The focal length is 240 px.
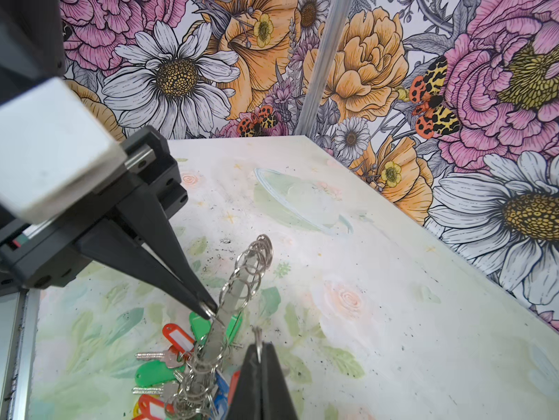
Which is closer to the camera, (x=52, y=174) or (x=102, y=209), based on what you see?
(x=52, y=174)

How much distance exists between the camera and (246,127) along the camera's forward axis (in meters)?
0.777

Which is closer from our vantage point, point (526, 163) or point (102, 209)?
point (102, 209)

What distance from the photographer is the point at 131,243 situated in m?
0.120

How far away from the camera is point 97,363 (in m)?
0.223

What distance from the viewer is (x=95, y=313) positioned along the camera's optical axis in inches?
10.07

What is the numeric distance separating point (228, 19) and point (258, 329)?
0.650 m

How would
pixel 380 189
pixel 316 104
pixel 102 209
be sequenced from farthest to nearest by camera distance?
pixel 316 104 → pixel 380 189 → pixel 102 209

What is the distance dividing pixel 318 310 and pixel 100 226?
0.985 feet

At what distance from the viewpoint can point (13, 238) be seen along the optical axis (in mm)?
103

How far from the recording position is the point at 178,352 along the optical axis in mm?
249

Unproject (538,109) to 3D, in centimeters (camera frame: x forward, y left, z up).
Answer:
(45.5, -44.2, 16.1)

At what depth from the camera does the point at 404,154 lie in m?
0.643

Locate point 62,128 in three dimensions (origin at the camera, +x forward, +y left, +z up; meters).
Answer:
(0.057, 0.057, 0.020)

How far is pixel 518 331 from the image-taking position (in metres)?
0.416

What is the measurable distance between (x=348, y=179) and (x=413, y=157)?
157 millimetres

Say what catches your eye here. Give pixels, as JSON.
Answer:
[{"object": "plate", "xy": [239, 287]}]

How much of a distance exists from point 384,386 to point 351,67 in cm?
74.3
